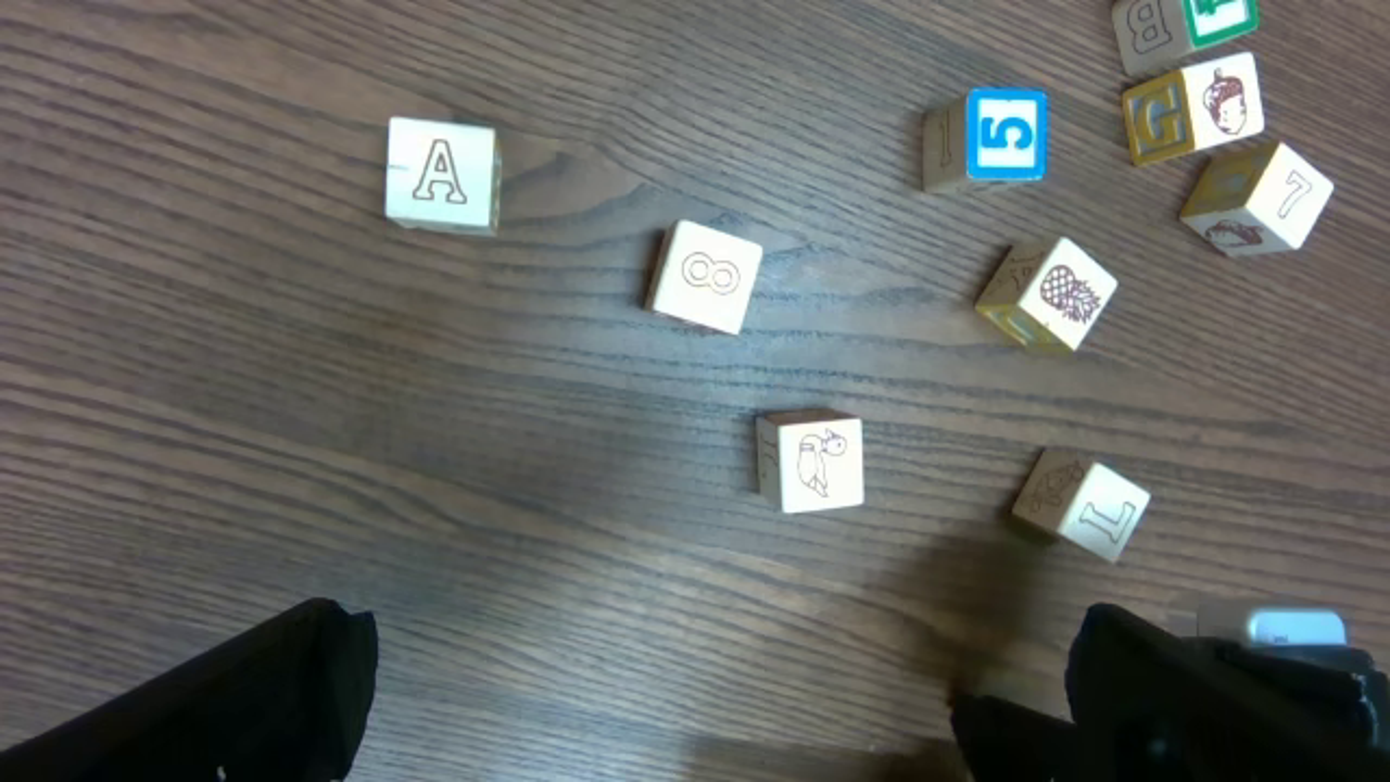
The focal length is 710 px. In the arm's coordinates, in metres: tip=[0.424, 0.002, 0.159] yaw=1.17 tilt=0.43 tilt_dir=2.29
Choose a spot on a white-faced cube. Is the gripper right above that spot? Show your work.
White-faced cube: at (706, 268)
Spot straight below the gripper: (606, 452)
Offset right in the image: about 0.030 m
Offset up in the image: about 0.064 m
Image right, in the arm's axes = (cos(yaw), sin(yaw)) = (cos(1.17), sin(1.17)) = (0.390, 0.921)
Image up, in the arm's axes = (-sin(yaw), cos(yaw)) = (-0.921, 0.390)
Move = offset right * image right + offset up * image up = 0.030 * (0.390, 0.921) + 0.064 * (-0.921, 0.390) = (-0.047, 0.053) m
New position = tip + move = (0.424, 0.002) + (-0.047, 0.053) = (0.377, 0.055) m
Distance to move = sqrt((-0.047)^2 + 0.053^2) = 0.071 m
Lined up (within 0.02 m)? 0.071 >= 0.02, so no
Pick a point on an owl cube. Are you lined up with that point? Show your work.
Owl cube: at (813, 437)
Spot straight below the gripper: (606, 452)
Offset right in the image: about 0.067 m
Offset up in the image: about 0.008 m
Image right, in the arm's axes = (cos(yaw), sin(yaw)) = (cos(1.17), sin(1.17)) = (0.390, 0.921)
Image up, in the arm's axes = (-sin(yaw), cos(yaw)) = (-0.921, 0.390)
Move = offset right * image right + offset up * image up = 0.067 * (0.390, 0.921) + 0.008 * (-0.921, 0.390) = (0.019, 0.065) m
New position = tip + move = (0.424, 0.002) + (0.019, 0.065) = (0.443, 0.067) m
Distance to move = sqrt(0.019^2 + 0.065^2) = 0.068 m
Lined up (within 0.02 m)? 0.068 >= 0.02, so no
